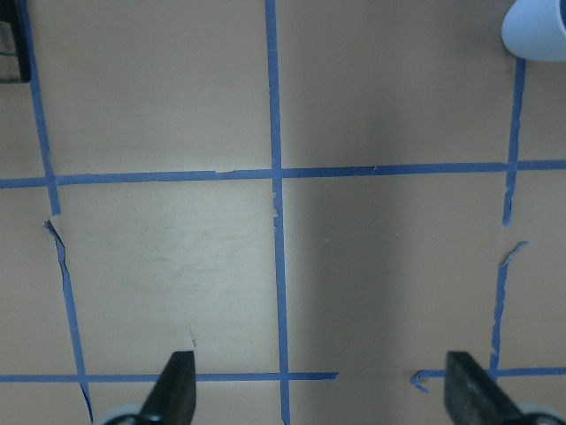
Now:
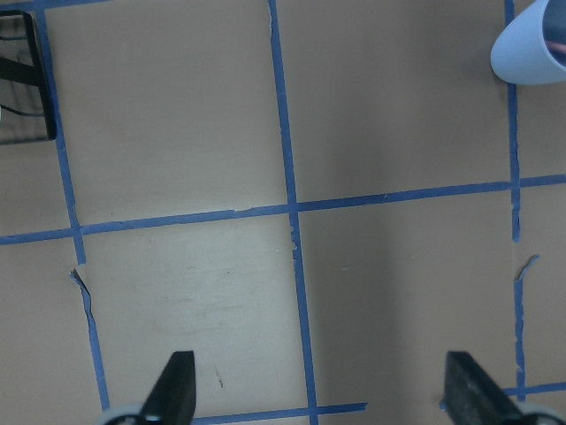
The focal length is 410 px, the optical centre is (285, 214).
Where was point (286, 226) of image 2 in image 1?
[269, 192]
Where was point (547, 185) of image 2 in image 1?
[546, 170]
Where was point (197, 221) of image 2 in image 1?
[177, 180]
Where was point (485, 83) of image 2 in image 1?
[494, 54]
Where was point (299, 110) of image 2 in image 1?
[291, 69]
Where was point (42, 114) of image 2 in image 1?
[14, 54]
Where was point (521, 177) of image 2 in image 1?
[519, 159]
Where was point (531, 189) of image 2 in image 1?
[528, 172]
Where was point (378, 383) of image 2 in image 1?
[351, 355]
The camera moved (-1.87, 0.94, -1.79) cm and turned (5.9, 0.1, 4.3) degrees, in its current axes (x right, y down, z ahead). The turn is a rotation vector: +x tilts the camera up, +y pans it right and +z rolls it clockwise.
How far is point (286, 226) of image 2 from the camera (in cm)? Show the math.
Match in image 1: (269, 192)
Lens distortion: small
With the camera's turn undone = (269, 192) rotated by (-5.9, -0.1, -4.3) degrees = (268, 236)
Shift in x = 268 - 286 = -18 px
Pixels from centre = 268 - 285 = -17 px
Depth = (focal length * move right - pixels from centre * move ahead) / shift = (410 * (-1.87) - (-17) * (-1.79)) / (-18) = (-766.7 - 30.43) / (-18) = -797.13 / (-18) = 44.3 cm
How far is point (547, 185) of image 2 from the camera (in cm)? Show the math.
Match in image 1: (546, 170)
Lens distortion: small
With the camera's turn undone = (546, 170) rotated by (-5.9, -0.1, -4.3) degrees = (540, 193)
Shift in y = 193 - 185 = 8 px, too small to triangulate
Estimated depth ~ 43.9 cm
